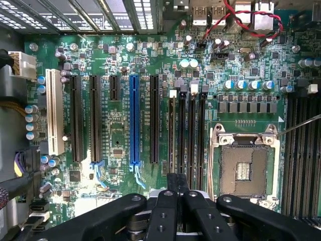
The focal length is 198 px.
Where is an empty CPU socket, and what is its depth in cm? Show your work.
Location: (244, 163)
Endpoints: (221, 169), (265, 172)
Size in the image = sqrt((265 - 221)^2 + (172 - 169)^2) = 44 px
True size: about 4.8 cm
Distance from the camera = focal length * true size / size in the image = 198 * 4.8 / 44 = 21.6 cm
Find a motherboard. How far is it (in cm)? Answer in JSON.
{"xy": [120, 146], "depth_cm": 21.0}
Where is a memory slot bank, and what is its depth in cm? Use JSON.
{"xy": [187, 133], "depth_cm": 20.6}
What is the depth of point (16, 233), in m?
0.209
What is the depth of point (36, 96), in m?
0.204
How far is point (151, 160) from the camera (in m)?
0.206
